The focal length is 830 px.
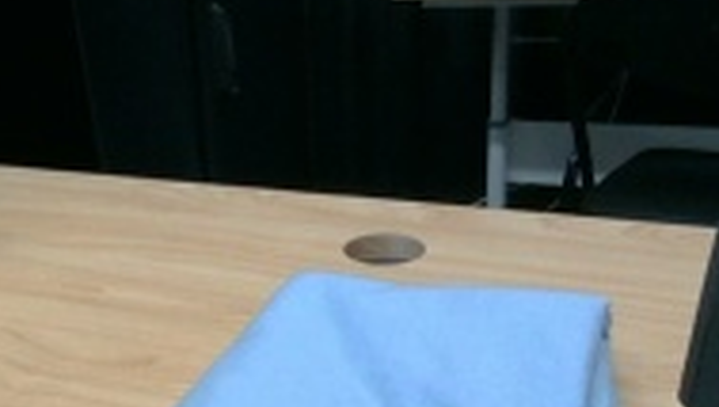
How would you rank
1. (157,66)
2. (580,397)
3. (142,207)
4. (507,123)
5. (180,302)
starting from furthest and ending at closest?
(507,123) > (157,66) > (142,207) > (180,302) > (580,397)

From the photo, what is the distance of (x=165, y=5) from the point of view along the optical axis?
5.607 feet

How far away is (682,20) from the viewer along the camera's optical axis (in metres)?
1.155

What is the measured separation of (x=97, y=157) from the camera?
64.43 inches

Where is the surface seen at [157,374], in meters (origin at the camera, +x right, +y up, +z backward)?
(-0.096, -0.081, -0.381)

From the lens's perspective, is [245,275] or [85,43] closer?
[245,275]

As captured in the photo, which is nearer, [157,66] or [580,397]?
[580,397]

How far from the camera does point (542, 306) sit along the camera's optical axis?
366 millimetres

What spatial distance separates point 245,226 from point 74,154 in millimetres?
1182

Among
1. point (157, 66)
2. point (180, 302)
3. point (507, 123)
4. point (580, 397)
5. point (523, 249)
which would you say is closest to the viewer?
point (580, 397)

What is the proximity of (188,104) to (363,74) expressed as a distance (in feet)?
2.325

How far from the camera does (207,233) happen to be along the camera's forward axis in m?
0.553

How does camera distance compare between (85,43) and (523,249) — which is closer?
(523,249)

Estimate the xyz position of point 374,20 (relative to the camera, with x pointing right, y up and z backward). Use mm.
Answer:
(32, 494, -2281)

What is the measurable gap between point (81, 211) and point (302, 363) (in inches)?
12.87

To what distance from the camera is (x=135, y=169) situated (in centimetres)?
181.5

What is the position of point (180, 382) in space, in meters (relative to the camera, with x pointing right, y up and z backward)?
(-0.084, -0.083, -0.377)

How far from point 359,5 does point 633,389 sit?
6.592 feet

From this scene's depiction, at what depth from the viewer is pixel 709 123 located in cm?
200.8

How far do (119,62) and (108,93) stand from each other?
2.88 inches

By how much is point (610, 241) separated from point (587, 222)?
0.033m

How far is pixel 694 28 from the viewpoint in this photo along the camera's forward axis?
1154mm

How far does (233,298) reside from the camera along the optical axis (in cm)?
46.0
